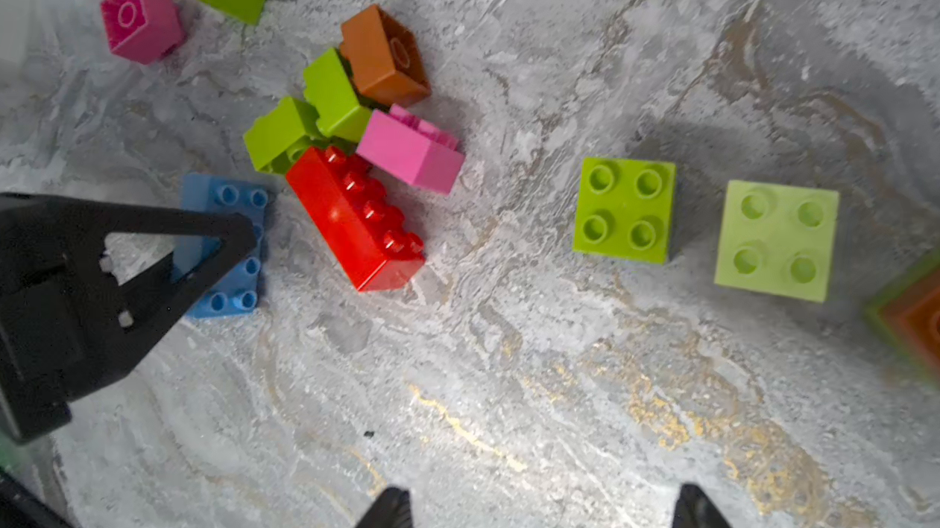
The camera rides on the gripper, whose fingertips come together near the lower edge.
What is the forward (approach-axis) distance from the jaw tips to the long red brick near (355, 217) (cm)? approx. 12.7 cm
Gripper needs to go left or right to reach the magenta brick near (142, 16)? left
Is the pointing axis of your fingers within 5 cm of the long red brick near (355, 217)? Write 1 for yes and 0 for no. 0
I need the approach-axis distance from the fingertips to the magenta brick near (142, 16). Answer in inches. approx. 9.0 in
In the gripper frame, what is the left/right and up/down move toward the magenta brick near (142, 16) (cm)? left 22.1 cm; up 6.4 cm
